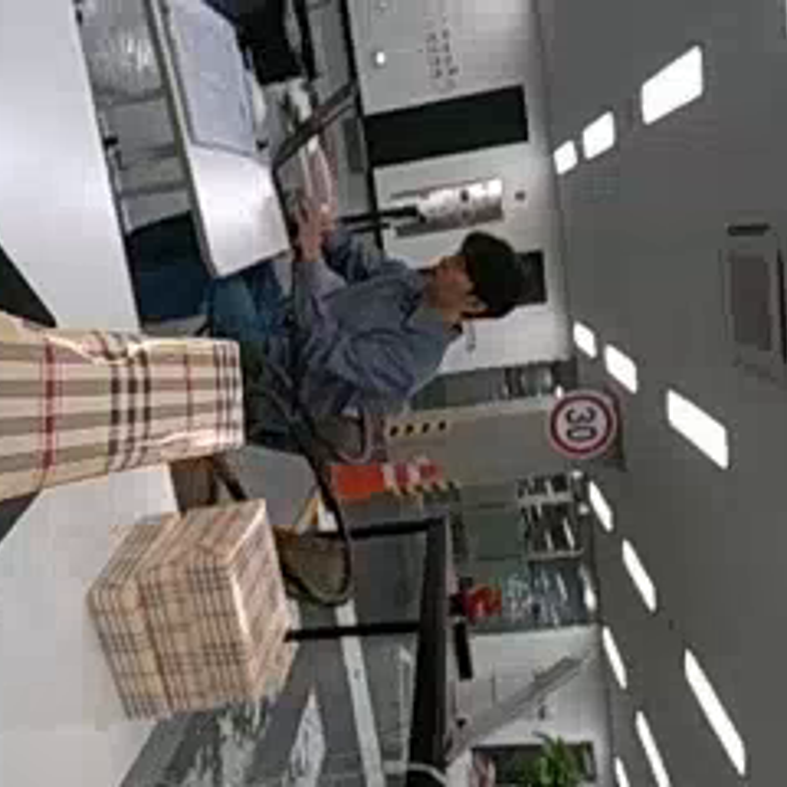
Is the plaid box at x=188, y=605 too wide to go between the gripper's fingers at their full opening of 0.057 meters?
Yep.
If we moved the plaid box at x=188, y=605 instead of the camera, which way sideways would it need to go to be horizontally centred in the photo?
Right.
